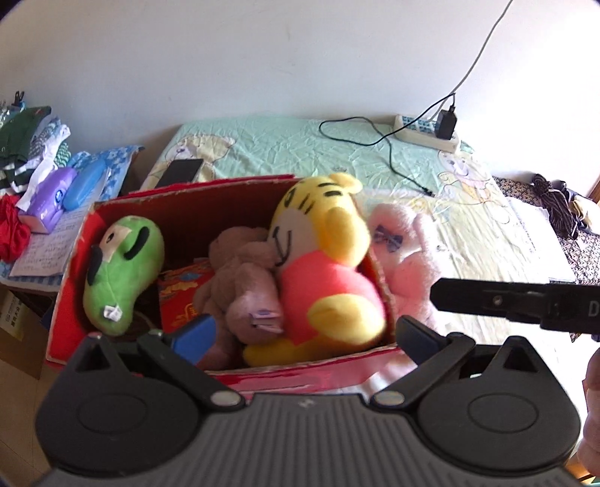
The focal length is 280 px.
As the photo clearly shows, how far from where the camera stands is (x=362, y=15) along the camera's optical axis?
43.1 centimetres

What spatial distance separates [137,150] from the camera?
0.56 metres

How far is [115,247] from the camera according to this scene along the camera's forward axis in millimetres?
220

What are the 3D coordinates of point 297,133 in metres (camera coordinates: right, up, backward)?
(-0.025, 0.255, -0.583)

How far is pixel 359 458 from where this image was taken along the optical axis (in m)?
0.04

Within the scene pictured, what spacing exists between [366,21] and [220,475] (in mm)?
681

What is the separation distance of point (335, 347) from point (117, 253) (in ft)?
0.69

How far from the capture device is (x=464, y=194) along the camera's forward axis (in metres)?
0.50

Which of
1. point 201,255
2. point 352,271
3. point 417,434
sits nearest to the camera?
point 417,434

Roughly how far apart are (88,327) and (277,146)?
0.47m

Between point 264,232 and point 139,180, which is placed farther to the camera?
point 139,180

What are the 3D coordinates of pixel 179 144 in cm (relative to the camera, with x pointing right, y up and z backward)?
(-28.9, 23.3, -54.5)

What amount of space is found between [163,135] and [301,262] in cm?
65.2

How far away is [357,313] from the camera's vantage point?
0.17 metres

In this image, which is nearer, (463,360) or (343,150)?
(463,360)

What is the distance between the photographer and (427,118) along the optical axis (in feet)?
2.06

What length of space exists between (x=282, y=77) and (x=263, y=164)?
9.37 inches

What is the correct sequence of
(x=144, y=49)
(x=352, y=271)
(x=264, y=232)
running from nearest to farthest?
1. (x=352, y=271)
2. (x=264, y=232)
3. (x=144, y=49)

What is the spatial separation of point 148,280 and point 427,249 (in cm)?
30.7

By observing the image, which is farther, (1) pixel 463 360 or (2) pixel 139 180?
(2) pixel 139 180

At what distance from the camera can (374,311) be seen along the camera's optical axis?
18.4 cm

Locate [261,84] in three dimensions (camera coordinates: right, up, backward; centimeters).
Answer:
(-11.1, 38.3, -56.2)

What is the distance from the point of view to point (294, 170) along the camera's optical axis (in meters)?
0.50
